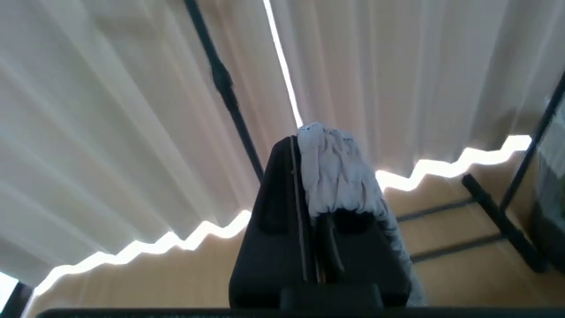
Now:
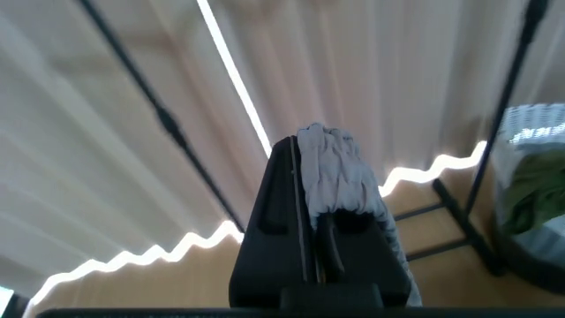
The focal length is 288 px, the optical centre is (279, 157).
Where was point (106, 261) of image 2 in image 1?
[115, 253]
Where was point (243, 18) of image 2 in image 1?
out of view
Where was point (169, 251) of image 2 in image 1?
[183, 239]
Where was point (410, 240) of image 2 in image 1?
[440, 235]
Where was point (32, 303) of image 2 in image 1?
[36, 294]
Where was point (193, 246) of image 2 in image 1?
[210, 234]
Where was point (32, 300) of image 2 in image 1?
[35, 292]
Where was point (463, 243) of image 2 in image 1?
[499, 238]
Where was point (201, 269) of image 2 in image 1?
[219, 262]
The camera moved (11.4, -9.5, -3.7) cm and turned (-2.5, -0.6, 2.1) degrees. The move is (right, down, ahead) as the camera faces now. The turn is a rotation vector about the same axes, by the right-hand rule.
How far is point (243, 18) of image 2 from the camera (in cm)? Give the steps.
Same point in image 1: out of view, so can't triangulate
Depth by eye ~ 67.8 cm
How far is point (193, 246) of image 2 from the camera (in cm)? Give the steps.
Same point in image 1: (210, 234)
Lens distortion: small
Corrected for the turn = (210, 234) rotated by (2.5, 0.6, -2.1) degrees = (217, 223)
Parallax in x = 217 - 193 = 24 px
Pixels from centre = 217 - 279 = -62 px
Depth = (focal length * move right - pixels from centre * move ahead) / parallax = (288 * 11.4 - (-62) * (-3.7)) / 24 = (3283.2 - 229.4) / 24 = 3053.8 / 24 = 127.2 cm
